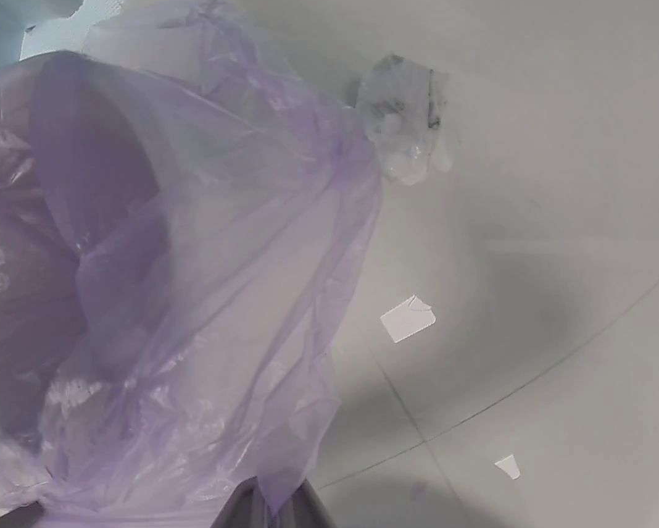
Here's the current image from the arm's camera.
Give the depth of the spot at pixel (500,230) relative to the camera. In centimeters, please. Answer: 32.1 cm
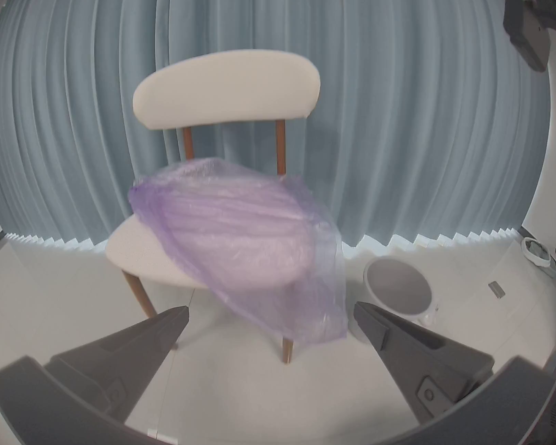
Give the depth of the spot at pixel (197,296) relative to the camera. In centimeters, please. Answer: 62.9 cm
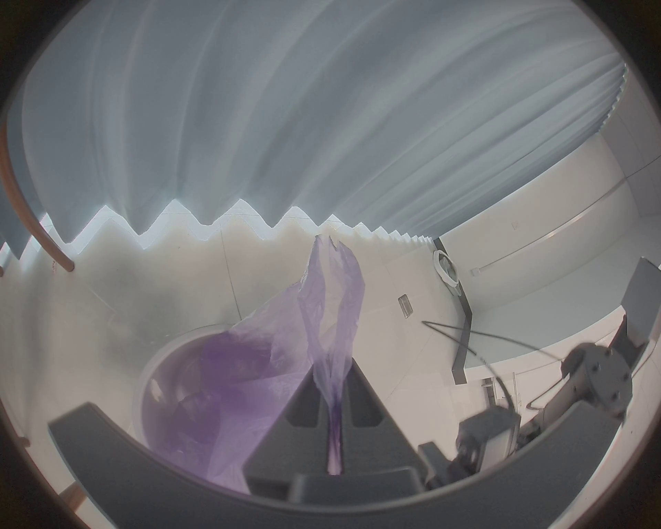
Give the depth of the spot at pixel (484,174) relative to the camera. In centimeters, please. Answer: 70.7 cm
